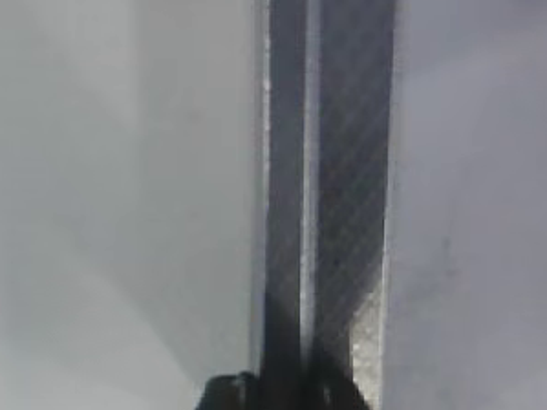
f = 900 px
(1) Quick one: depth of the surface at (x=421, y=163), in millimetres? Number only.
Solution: 125
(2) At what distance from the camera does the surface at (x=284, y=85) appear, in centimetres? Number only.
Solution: 12.3
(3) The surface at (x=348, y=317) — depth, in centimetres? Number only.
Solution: 13.2
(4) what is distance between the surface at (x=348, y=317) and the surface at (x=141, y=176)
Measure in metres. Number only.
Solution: 0.036
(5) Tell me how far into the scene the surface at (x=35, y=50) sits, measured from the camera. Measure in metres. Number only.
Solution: 0.121
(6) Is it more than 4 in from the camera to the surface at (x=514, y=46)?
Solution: yes
